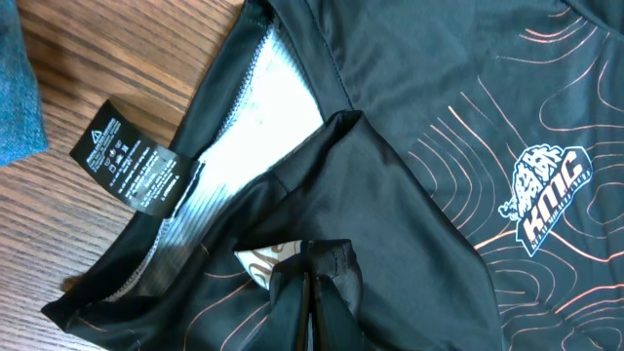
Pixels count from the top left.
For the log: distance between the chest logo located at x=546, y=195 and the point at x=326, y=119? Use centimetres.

16.5 cm

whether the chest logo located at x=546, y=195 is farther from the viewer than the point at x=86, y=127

yes

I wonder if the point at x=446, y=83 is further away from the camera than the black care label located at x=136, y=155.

yes

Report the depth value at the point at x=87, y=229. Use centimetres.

14.2 cm

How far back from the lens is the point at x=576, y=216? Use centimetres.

22.1 cm

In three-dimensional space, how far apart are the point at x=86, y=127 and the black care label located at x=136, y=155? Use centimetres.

3.0 cm

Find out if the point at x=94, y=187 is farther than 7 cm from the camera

yes

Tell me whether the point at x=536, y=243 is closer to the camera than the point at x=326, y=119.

no

